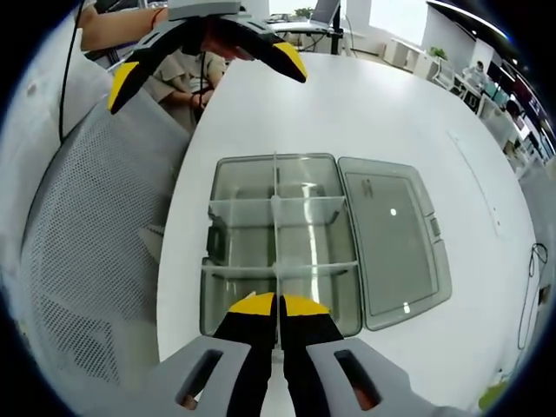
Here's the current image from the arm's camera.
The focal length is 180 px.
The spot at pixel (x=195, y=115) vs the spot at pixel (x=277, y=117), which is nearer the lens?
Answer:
the spot at pixel (x=277, y=117)
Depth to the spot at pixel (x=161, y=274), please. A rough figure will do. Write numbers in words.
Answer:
sixteen centimetres
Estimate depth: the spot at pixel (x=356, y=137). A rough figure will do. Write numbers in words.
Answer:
twenty-five centimetres
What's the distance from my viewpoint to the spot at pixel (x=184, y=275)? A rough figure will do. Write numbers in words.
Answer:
sixteen centimetres
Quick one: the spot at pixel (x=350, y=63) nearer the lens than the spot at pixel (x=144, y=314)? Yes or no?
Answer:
no
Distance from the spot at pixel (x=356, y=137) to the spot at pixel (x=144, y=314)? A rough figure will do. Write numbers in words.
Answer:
thirty-seven centimetres
